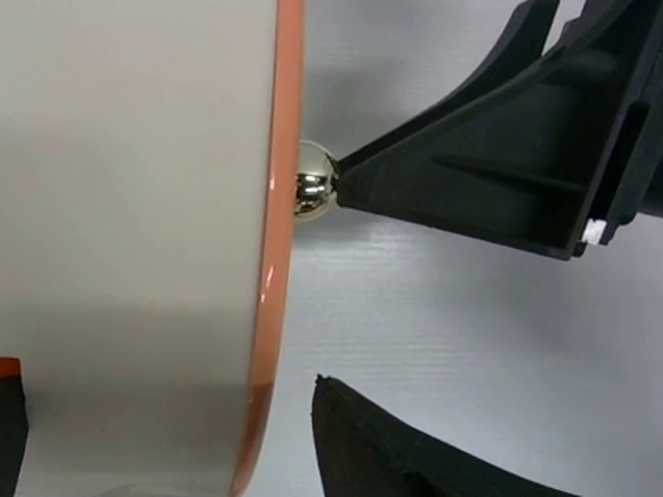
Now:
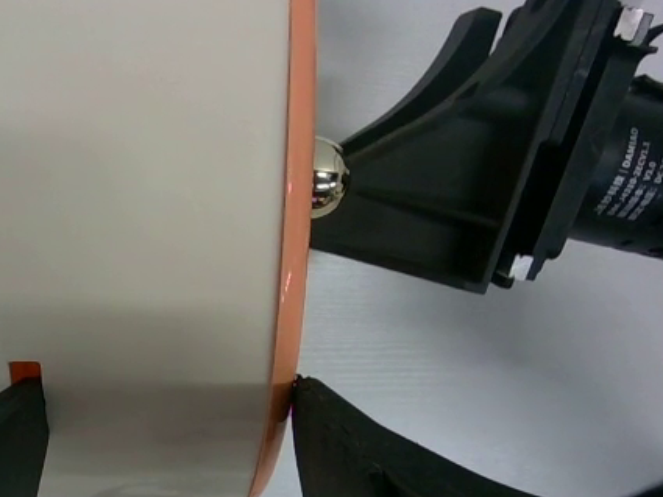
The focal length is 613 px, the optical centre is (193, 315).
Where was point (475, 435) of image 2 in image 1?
[479, 430]
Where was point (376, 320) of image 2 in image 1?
[381, 314]
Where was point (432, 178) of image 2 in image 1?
moved
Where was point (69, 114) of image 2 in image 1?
[69, 99]
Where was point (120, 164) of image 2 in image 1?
[121, 149]
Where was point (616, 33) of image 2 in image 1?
moved
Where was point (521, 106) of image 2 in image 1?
moved
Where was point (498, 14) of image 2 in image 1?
moved
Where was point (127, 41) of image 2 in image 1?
[127, 26]
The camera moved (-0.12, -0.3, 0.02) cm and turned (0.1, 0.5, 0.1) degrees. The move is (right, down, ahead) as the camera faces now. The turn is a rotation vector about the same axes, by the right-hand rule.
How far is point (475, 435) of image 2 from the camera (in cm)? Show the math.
Match in image 1: (479, 430)
Lens distortion: small
Corrected for the turn = (479, 430) rotated by (-0.1, -0.5, -0.1) degrees = (473, 430)
Disparity in y = 430 - 435 = -5 px, too small to triangulate
Depth by eye ≈ 40.5 cm
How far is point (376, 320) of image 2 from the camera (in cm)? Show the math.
Match in image 1: (381, 314)
Lens distortion: small
Corrected for the turn = (381, 314) rotated by (-0.1, -0.5, -0.1) degrees = (375, 315)
Disparity in y = 315 - 320 = -5 px, too small to triangulate
Depth by eye ≈ 39.0 cm
